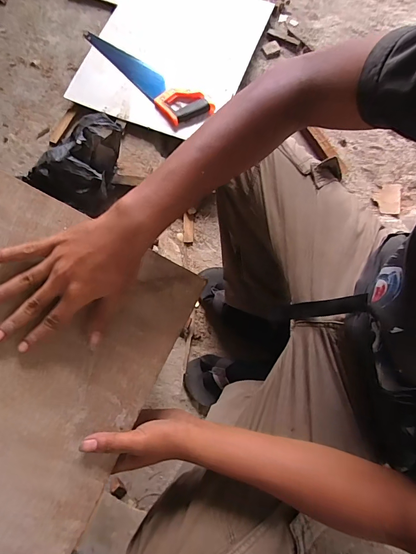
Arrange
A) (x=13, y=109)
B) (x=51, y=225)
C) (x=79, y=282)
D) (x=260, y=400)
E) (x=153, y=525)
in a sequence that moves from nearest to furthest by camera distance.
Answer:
1. (x=79, y=282)
2. (x=51, y=225)
3. (x=153, y=525)
4. (x=260, y=400)
5. (x=13, y=109)

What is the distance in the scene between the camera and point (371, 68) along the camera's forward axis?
29.4 cm

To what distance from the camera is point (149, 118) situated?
90.9cm

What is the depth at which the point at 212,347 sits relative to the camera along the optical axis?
0.832m

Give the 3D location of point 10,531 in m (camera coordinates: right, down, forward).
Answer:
(-0.203, 0.262, 0.350)

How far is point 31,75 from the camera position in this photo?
3.209 ft

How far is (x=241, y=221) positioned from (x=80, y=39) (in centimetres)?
82.6

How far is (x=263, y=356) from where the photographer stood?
74.4 centimetres

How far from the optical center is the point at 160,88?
0.930m

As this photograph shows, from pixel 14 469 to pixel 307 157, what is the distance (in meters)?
0.598

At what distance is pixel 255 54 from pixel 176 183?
2.950 ft

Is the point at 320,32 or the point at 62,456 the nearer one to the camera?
the point at 62,456

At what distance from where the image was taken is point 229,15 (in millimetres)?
1045

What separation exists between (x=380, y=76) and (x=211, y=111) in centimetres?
69.1

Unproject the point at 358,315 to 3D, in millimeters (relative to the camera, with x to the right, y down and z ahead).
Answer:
(204, 52, 455)

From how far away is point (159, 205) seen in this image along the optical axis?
0.350 metres

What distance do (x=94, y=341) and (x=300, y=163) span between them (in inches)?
17.02

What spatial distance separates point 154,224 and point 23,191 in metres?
0.151

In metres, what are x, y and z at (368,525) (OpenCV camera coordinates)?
(0.164, 0.254, 0.345)

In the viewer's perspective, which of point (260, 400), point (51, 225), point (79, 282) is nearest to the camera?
point (79, 282)

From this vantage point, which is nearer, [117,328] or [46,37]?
[117,328]

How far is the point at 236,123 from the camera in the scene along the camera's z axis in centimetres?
34.3
